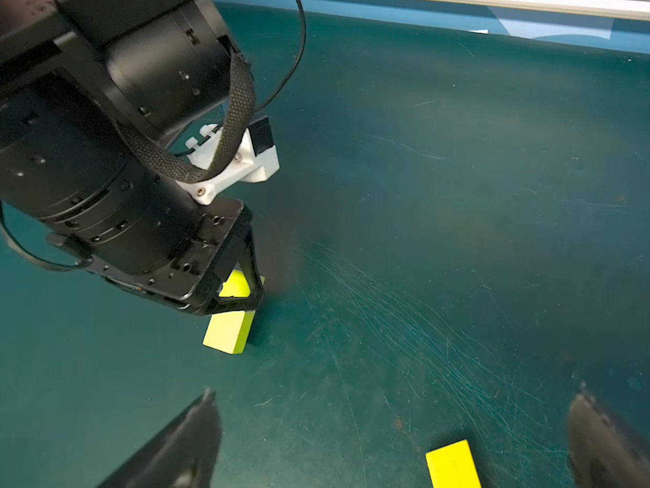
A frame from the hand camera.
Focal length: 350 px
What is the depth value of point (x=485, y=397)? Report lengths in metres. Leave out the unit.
0.255
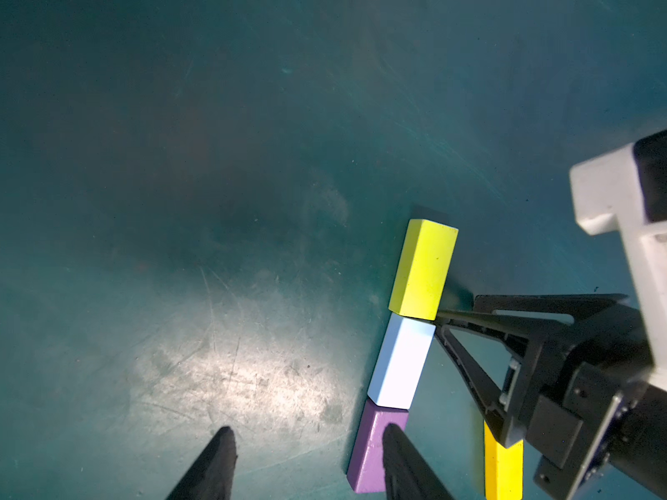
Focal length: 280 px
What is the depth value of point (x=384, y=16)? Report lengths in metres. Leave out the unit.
0.168
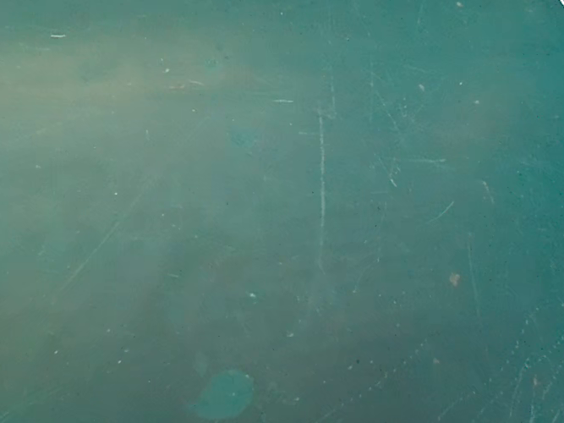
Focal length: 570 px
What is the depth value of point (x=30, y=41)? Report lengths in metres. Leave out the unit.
0.307
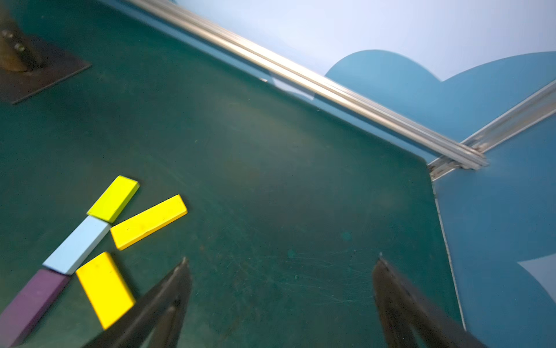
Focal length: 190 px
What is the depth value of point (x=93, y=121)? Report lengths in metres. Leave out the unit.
0.361
